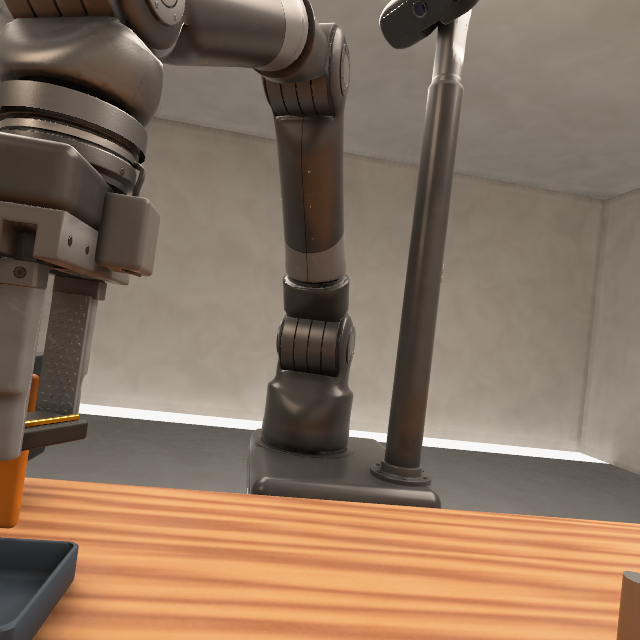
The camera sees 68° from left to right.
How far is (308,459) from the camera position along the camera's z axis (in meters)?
0.724

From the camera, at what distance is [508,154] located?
5.036m

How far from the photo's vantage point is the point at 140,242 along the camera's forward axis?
22.8 cm

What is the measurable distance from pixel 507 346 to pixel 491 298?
0.619 metres

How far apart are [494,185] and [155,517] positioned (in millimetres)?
6137

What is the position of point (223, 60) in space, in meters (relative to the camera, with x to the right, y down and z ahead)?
(-0.072, -0.193, 0.351)

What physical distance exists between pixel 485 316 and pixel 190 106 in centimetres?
406.5

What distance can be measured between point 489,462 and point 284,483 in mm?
4563

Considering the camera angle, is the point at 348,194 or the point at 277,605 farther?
the point at 348,194

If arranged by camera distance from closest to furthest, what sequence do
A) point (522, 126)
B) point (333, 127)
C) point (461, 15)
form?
point (333, 127), point (461, 15), point (522, 126)

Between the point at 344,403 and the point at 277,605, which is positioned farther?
the point at 344,403

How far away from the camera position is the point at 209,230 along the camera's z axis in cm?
527.1

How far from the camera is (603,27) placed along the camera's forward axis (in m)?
3.017

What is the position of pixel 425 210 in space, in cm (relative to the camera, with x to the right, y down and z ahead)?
(15.3, -15.9, 68.6)

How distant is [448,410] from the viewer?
5.637m

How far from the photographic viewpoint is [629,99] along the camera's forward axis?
376.4cm

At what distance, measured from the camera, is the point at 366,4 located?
121.10 inches

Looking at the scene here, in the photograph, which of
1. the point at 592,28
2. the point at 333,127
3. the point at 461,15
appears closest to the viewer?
the point at 333,127

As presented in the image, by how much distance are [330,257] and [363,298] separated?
15.851 ft

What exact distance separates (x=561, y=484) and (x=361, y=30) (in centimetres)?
401.5

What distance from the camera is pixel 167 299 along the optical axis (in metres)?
5.189

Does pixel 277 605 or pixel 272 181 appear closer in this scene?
pixel 277 605

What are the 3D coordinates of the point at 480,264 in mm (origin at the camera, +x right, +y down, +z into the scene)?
(1949, -674, 5735)
